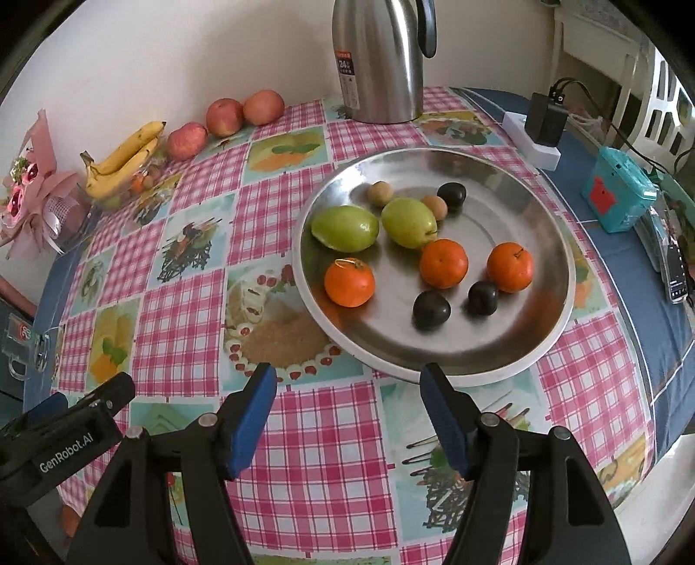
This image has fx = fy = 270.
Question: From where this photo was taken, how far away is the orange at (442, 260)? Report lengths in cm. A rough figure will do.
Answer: about 18cm

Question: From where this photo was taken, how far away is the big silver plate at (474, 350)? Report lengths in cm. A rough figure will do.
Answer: about 18cm

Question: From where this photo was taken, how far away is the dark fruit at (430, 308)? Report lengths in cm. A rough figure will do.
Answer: about 18cm

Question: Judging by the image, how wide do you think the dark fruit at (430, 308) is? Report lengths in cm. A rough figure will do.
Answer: about 3cm

